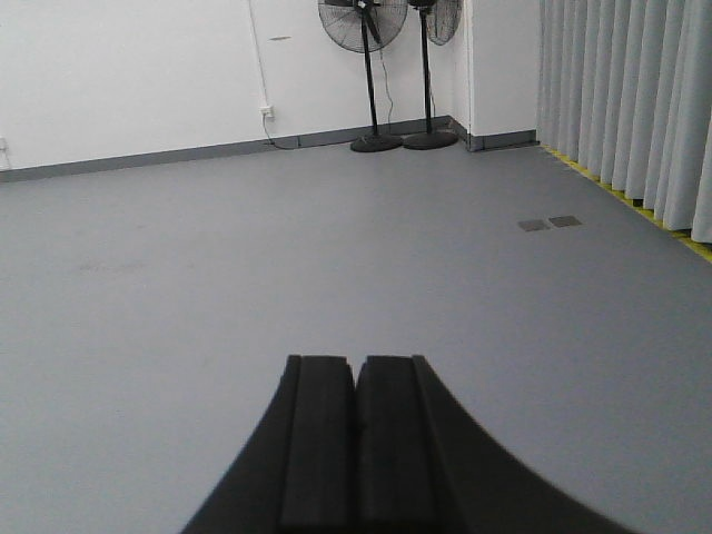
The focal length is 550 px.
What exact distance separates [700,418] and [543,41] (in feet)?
8.07

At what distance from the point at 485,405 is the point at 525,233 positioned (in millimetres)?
1100

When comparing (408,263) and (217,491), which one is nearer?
(217,491)

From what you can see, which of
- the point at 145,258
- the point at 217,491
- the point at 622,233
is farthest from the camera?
the point at 145,258

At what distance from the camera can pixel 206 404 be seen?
156.9 cm

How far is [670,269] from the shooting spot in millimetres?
1942

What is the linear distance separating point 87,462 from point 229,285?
3.062 feet

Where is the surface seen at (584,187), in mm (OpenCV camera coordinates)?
(1134, -304, 2739)

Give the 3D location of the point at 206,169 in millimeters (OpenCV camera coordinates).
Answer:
(-1064, -567, 3945)

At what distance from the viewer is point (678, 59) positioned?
1872 millimetres

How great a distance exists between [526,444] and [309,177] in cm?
246.0

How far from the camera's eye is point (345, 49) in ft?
13.02

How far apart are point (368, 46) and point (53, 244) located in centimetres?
237.5

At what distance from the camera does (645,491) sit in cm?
115.5

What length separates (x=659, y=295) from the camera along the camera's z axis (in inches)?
71.21

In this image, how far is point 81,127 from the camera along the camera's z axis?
4.13 meters

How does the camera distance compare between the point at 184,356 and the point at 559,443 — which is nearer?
the point at 559,443

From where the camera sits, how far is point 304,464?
10.6cm

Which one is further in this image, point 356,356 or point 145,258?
point 145,258

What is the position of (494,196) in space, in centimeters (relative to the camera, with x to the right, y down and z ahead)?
(70.3, -26.6, 278.6)

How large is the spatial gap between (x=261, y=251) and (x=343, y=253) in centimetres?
39.1

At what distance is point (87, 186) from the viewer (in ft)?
12.85

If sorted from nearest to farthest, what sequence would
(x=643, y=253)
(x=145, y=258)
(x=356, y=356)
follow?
(x=356, y=356) < (x=643, y=253) < (x=145, y=258)
